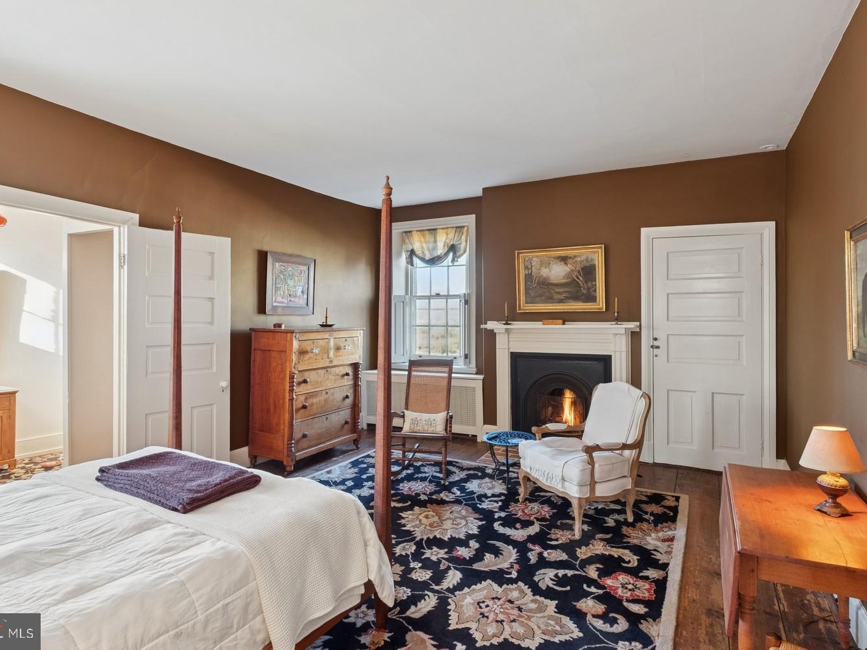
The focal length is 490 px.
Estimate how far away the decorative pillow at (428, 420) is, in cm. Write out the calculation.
Edge pixels: (403, 421), (446, 422)
Real span ~ 36.1 cm
Apparent span = sqrt((446 - 403)**2 + (422 - 421)**2) = 43 px
Depth = focal length * real span / apparent span = 490 * 36.1 / 43 = 411.4 cm
